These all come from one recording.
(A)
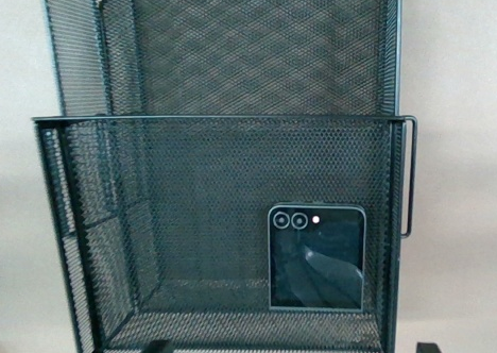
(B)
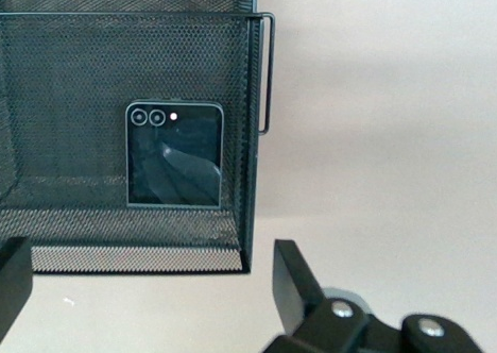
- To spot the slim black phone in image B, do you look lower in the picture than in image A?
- no
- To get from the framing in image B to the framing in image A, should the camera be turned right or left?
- left
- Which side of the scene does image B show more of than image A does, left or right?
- right
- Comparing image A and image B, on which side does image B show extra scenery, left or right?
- right
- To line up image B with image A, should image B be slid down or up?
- down
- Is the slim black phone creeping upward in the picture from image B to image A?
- no
